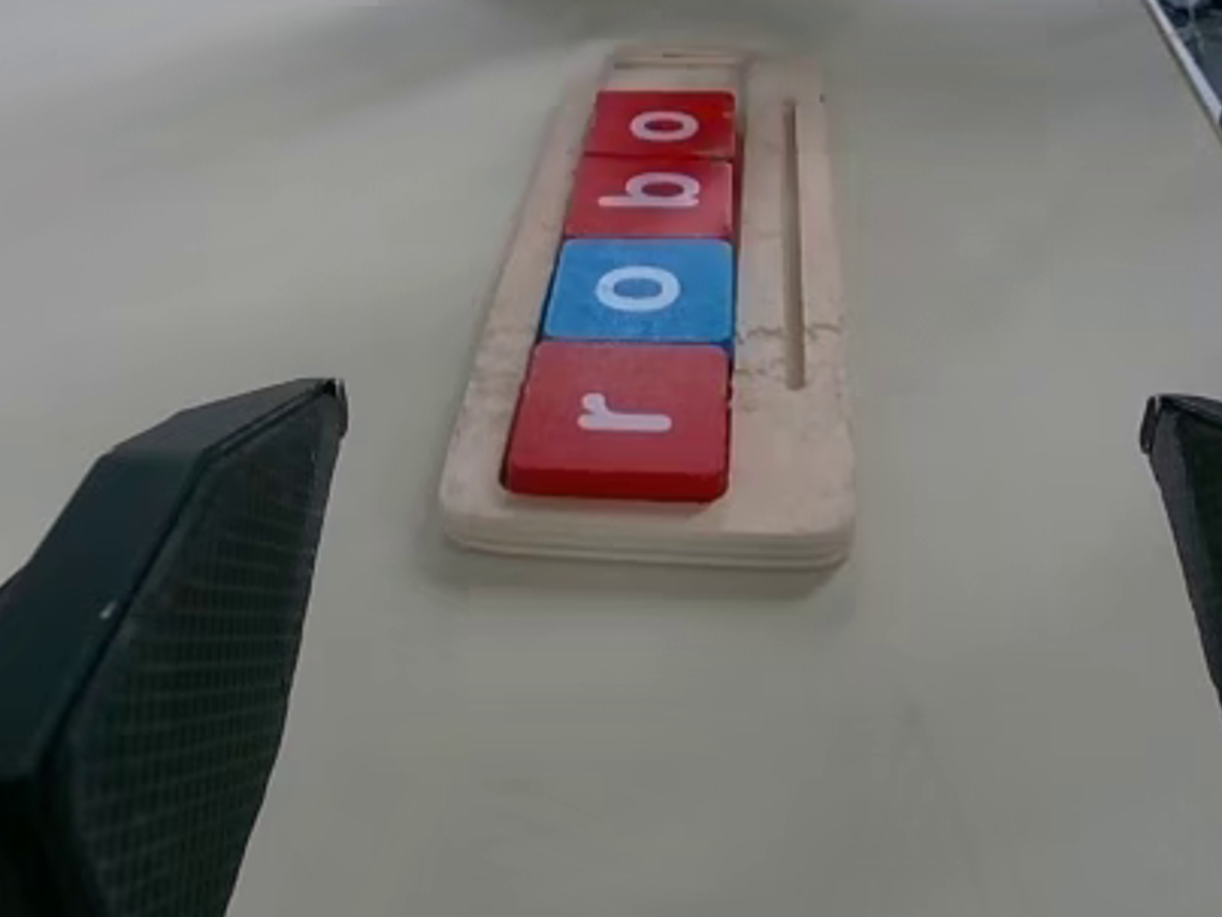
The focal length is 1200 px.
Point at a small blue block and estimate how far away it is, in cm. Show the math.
Location: (666, 289)
Opposite edges: (556, 287), (734, 294)
Span in the image = √((734 - 556)² + (294 - 287)²) = 178 px
Physical span ≈ 3.1 cm
Depth = focal length · physical span / span in the image = 1200 · 3.1 / 178 = 20.9 cm
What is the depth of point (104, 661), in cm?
6.1
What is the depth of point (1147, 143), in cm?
26.9
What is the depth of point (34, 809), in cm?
5.7
